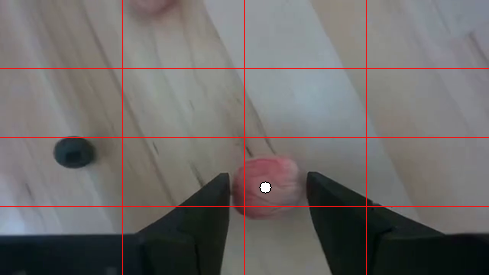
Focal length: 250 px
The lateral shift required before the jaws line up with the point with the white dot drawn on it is 0.3 cm to the left.
